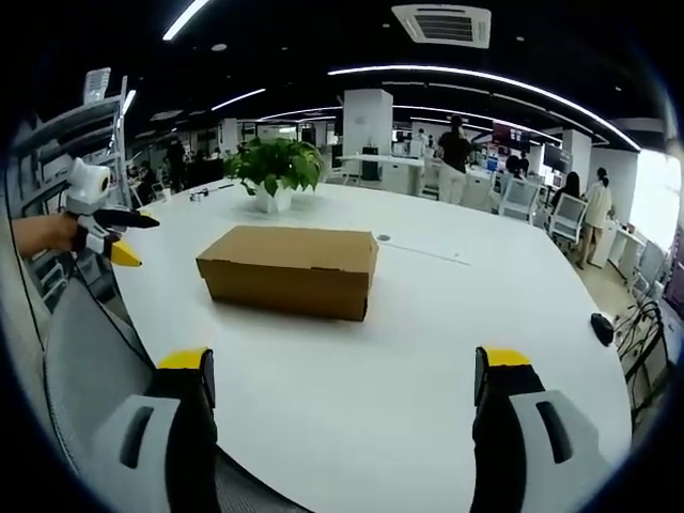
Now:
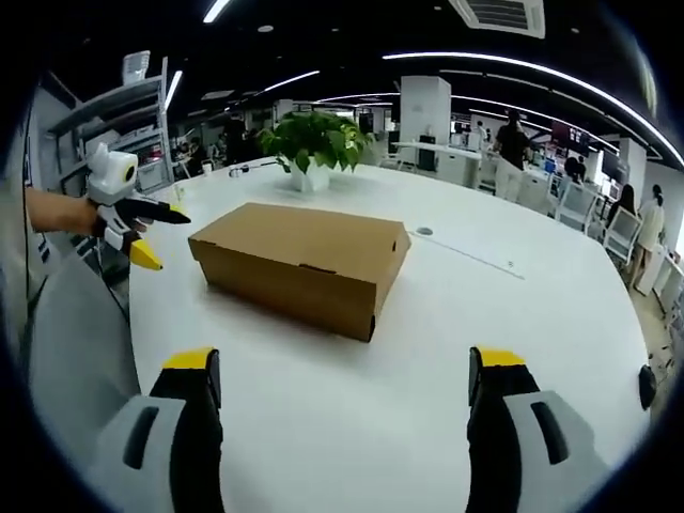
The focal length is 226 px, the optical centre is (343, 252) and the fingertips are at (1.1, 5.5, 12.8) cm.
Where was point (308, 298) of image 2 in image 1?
[314, 294]
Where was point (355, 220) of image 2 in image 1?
[330, 233]
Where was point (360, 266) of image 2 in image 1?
[350, 264]
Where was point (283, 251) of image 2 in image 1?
[284, 260]
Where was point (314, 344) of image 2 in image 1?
[321, 330]
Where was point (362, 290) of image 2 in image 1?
[358, 280]
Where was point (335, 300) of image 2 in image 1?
[337, 292]
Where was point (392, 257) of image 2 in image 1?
[370, 256]
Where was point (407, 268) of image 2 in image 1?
[379, 266]
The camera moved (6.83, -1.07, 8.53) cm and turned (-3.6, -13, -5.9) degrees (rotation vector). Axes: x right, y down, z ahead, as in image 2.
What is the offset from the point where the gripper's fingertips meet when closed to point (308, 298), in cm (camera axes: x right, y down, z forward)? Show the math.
In image 1: (314, 294)
Lens distortion: small
Without the rotation = (314, 294) rotated by (3.6, 13, 5.9) degrees = (362, 279)
Shift in x = 362 - 308 = 54 px
Pixels from centre = 362 - 343 = 19 px
Depth = (focal length * move right - pixels from centre * move ahead) / shift = (226 * 6.83 - 19 * 8.53) / 54 = (1543.58 - 162.07) / 54 = 1381.51 / 54 = 25.6 cm
Right of the camera: about -4.1 cm
Down from the camera: about 5.3 cm
Offset = (right, down, depth) - fingertips = (-4.1, 5.3, 25.6) - (1.1, 5.5, 12.8) = (-5.2, -0.2, 12.8) cm
If I closed now, would that point be between the fingertips? no
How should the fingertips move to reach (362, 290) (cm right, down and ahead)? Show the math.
In image 1: (358, 280)
Lens distortion: small
Without the rotation = (358, 280) rotated by (3.6, 13, 5.9) degrees = (408, 271)
Shift in x = 408 - 362 = 46 px
Pixels from centre = 408 - 343 = 65 px
Depth = (focal length * move right - pixels from centre * move ahead) / shift = (226 * 6.83 - 65 * 8.53) / 46 = (1543.58 - 554.45) / 46 = 989.13 / 46 = 21.5 cm
Right of the camera = (x - centre x) * depth / focal length = (362 - 343) * 21.5 / 226 = 1.8 cm
Down from the camera = (y - centre y) * depth / focal length = (290 - 252) * 21.5 / 226 = 3.6 cm
Offset = (right, down, depth) - fingertips = (1.8, 3.6, 21.5) - (1.1, 5.5, 12.8) = (0.7, -1.9, 8.7) cm
If I closed now, would that point be between the fingertips? no
